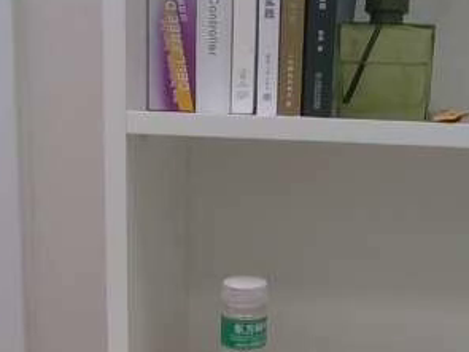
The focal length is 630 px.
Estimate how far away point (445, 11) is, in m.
0.69
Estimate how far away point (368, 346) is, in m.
0.77
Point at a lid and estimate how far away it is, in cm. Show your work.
Pixel: (240, 290)
Endpoints: (221, 292), (266, 292)
Size in pixels = 266 - 221 = 45 px
True size ≈ 3.8 cm
Depth = focal length · true size / size in pixels = 630 · 3.8 / 45 = 53.2 cm
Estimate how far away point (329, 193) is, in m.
0.74
